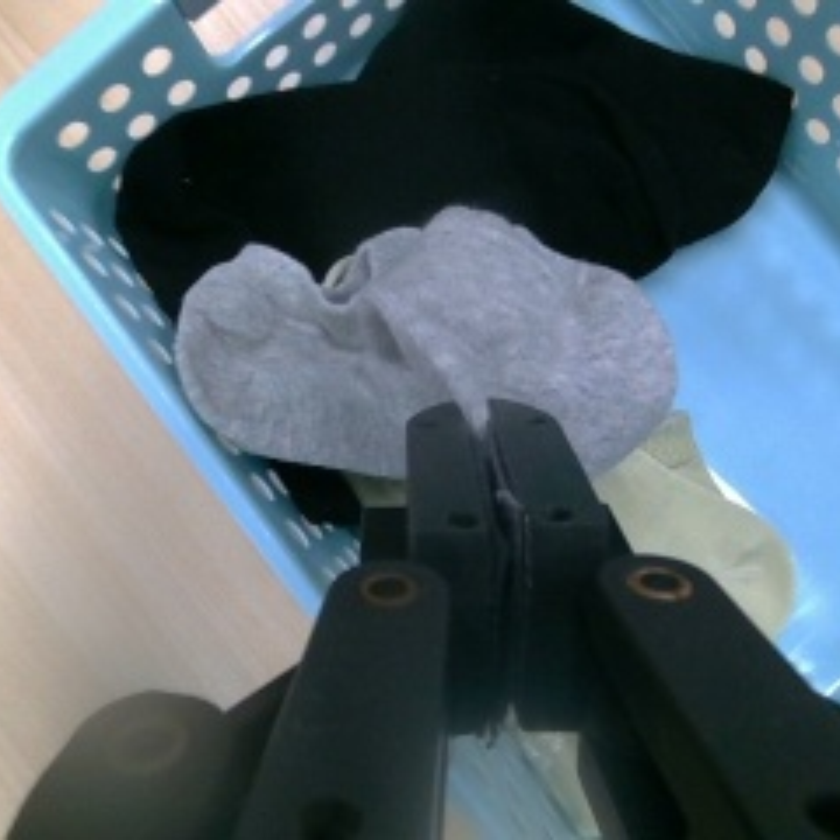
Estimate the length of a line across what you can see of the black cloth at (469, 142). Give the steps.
Real span ≈ 20.7 cm
Edges: (122, 174), (788, 114)
Apparent span = √((788 - 122)² + (174 - 114)²) = 669 px
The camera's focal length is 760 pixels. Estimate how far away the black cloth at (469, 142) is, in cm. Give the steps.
Distance from the camera = focal length · real span / apparent span = 760 · 20.7 / 669 = 23.5 cm
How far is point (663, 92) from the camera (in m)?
0.25
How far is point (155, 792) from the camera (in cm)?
5.1
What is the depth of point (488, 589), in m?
0.08
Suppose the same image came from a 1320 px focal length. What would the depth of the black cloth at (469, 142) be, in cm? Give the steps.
Distance from the camera = focal length · real span / apparent span = 1320 · 20.7 / 669 = 40.8 cm
